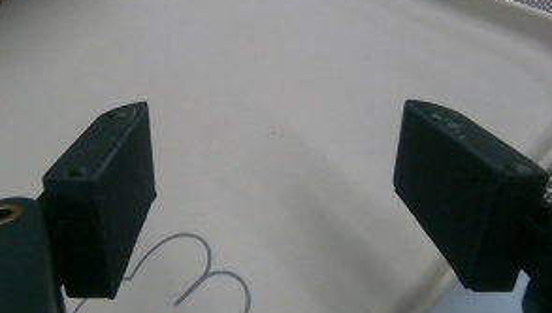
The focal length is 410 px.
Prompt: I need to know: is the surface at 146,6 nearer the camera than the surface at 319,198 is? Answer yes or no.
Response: No

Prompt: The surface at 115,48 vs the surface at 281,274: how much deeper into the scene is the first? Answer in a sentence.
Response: The gap is 8.6 cm.

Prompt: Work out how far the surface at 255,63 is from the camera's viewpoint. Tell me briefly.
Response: Close to 20.4 cm.

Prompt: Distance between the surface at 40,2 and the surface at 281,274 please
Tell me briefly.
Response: Somewhere around 26.4 cm.

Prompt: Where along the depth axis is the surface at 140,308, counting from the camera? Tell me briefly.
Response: Somewhere near 14.9 cm.

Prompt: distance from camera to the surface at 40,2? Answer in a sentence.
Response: The surface at 40,2 sits about 27.8 cm away.

